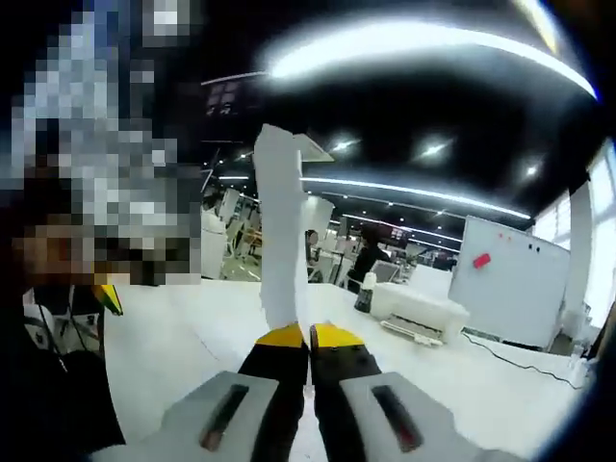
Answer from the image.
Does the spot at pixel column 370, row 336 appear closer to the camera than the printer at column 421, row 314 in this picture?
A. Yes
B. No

A

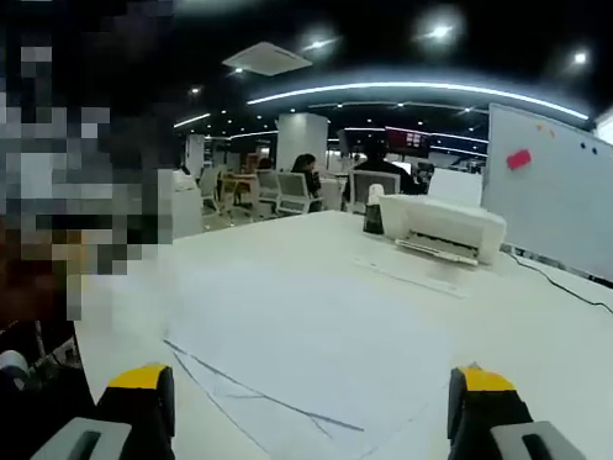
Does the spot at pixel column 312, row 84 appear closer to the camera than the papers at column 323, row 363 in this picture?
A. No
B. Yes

A

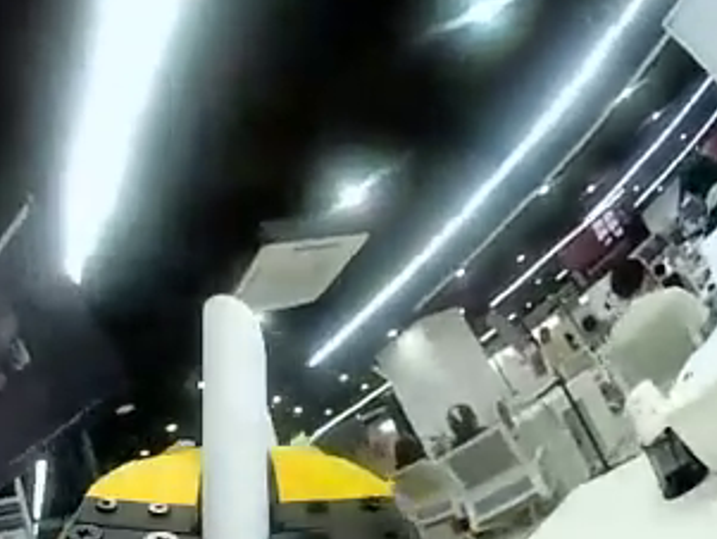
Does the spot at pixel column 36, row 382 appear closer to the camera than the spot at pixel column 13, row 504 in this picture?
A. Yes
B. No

A

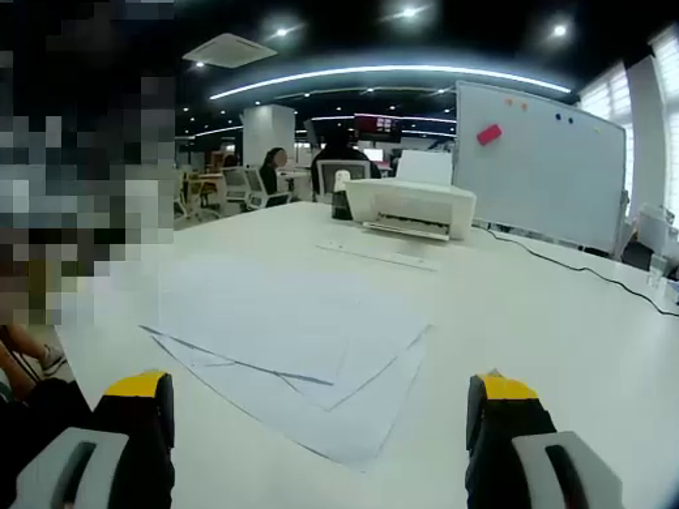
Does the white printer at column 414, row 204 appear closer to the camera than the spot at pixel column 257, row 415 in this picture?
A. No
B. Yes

A

